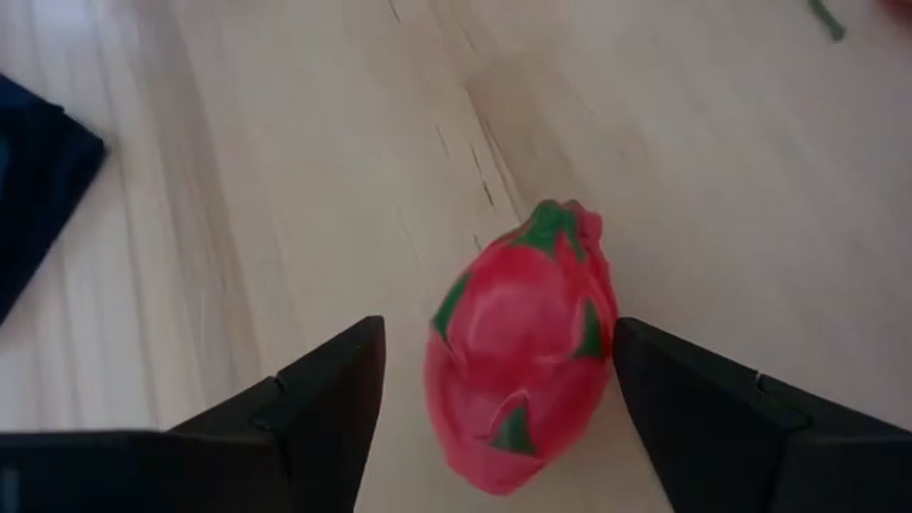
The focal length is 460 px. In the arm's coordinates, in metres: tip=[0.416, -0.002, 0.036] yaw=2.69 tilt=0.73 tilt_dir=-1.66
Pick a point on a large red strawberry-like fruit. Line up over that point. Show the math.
Large red strawberry-like fruit: at (527, 314)
Spot straight below the gripper: (502, 341)
Offset right in the picture ≈ 0.007 m
Offset up in the picture ≈ 0.006 m
Picture right, in the arm's axes = (cos(yaw), sin(yaw)) = (cos(2.69), sin(2.69)) = (-0.900, 0.436)
Picture up, in the arm's axes = (-sin(yaw), cos(yaw)) = (-0.436, -0.900)
Move = offset right * picture right + offset up * picture up = 0.007 * (-0.900, 0.436) + 0.006 * (-0.436, -0.900) = (-0.009, -0.002) m
New position = tip + move = (0.416, -0.002) + (-0.009, -0.002) = (0.407, -0.004) m
Length of the move = sqrt((-0.009)^2 + (-0.002)^2) = 0.009 m
Lined up before moving (within 0.02 m)? 0.009 < 0.02, so yes
